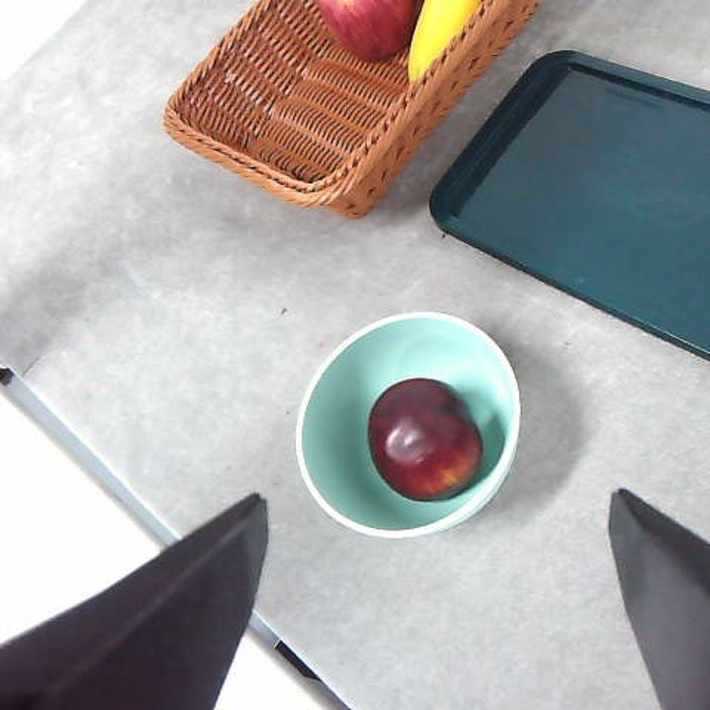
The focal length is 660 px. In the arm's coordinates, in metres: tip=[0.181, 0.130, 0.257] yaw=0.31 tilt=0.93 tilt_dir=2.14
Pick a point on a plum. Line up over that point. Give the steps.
Plum: pixel (422, 437)
Going straight down, the gripper lands at: (595, 652)
Error right in the picture ≈ -0.068 m
Error up in the picture ≈ 0.094 m
Picture right, in the arm's axes = (cos(yaw), sin(yaw)) = (cos(0.31), sin(0.31)) = (0.952, 0.305)
Picture up, in the arm's axes = (-sin(yaw), cos(yaw)) = (-0.305, 0.952)
Move = error right × picture right + error up × picture up = -0.068 × (0.952, 0.305) + 0.094 × (-0.305, 0.952) = (-0.093, 0.069) m
Target = tip + move = (0.181, 0.130) + (-0.093, 0.069) = (0.088, 0.199) m
Distance to move = √((-0.093)² + 0.069²) = 0.116 m
Lined up before the move (within 0.02 m)? 0.116 ≥ 0.02, so no
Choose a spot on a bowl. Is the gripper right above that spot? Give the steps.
Bowl: pixel (342, 398)
Going straight down, the gripper lands at: (595, 652)
Error right in the picture ≈ -0.127 m
Error up in the picture ≈ 0.136 m
Picture right, in the arm's axes = (cos(yaw), sin(yaw)) = (cos(0.31), sin(0.31)) = (0.952, 0.305)
Picture up, in the arm's axes = (-sin(yaw), cos(yaw)) = (-0.305, 0.952)
Move = error right × picture right + error up × picture up = -0.127 × (0.952, 0.305) + 0.136 × (-0.305, 0.952) = (-0.162, 0.091) m
Target = tip + move = (0.181, 0.130) + (-0.162, 0.091) = (0.019, 0.221) m
Distance to move = √((-0.162)² + 0.091²) = 0.186 m
Lined up (within 0.02 m)? 0.186 ≥ 0.02, so no
